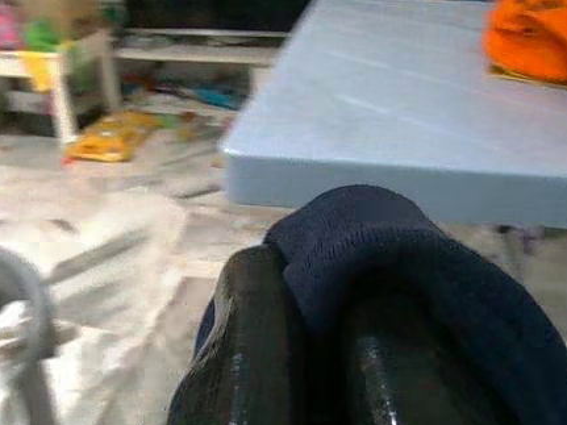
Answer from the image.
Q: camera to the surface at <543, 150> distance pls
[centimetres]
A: Somewhere near 41.7 cm.
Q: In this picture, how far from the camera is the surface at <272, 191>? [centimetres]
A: Roughly 41.8 cm.
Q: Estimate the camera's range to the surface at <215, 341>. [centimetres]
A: Roughly 6.6 cm from the viewpoint.
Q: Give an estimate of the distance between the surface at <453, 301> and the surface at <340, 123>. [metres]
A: They're about 0.400 m apart.
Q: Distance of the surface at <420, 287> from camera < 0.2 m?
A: yes
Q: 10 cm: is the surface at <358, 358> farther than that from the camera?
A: no
